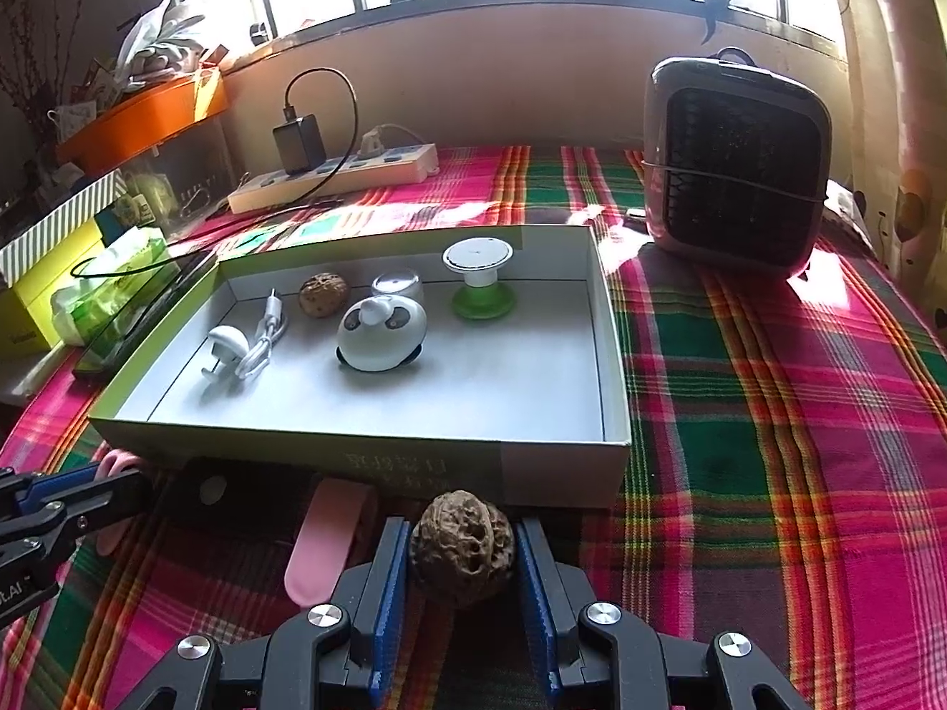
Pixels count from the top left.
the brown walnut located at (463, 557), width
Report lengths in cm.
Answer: About 2.8 cm
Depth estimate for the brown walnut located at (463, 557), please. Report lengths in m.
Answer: About 0.102 m
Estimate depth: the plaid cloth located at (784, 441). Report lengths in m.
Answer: About 0.147 m
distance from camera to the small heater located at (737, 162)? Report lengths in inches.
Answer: About 6.9 in
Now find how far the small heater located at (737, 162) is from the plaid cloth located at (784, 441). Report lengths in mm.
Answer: About 153 mm
